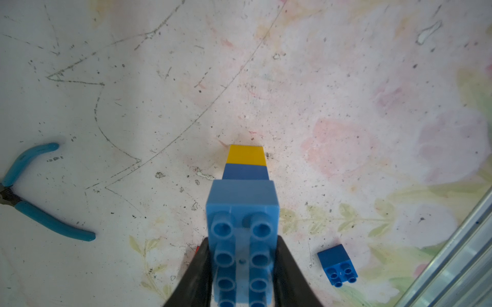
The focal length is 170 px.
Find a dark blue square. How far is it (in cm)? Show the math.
Pixel: (337, 264)
Opposite edges: (325, 272), (350, 260)
Size in the image = sqrt((350 - 325)^2 + (272 - 260)^2) = 28 px
True size: about 3.1 cm
Depth = focal length * true size / size in the image = 170 * 3.1 / 28 = 18.8 cm
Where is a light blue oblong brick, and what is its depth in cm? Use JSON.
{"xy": [242, 202], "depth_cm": 7.4}
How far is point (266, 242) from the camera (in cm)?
7.7
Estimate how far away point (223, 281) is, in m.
0.085
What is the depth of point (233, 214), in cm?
7.4
